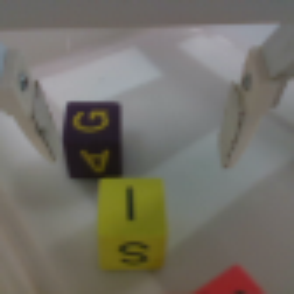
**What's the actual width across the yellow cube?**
It's about 3.1 cm across.

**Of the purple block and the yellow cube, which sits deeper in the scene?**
That's the purple block.

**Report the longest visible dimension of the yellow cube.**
About 4.4 cm, I think.

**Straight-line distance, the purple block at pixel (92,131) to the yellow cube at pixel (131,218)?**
They're about 6.3 cm apart.

